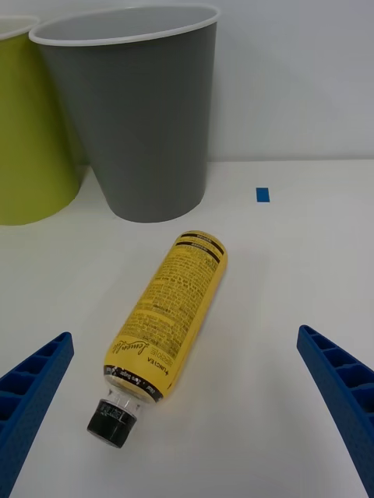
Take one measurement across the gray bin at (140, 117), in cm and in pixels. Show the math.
Actual span: about 28.6 cm
Edges: (123, 8), (142, 221)
Apparent span = sqrt((142 - 123)^2 + (221 - 8)^2) = 214 px
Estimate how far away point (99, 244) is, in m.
0.416
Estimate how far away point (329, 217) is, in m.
0.423
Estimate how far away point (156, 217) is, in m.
0.434
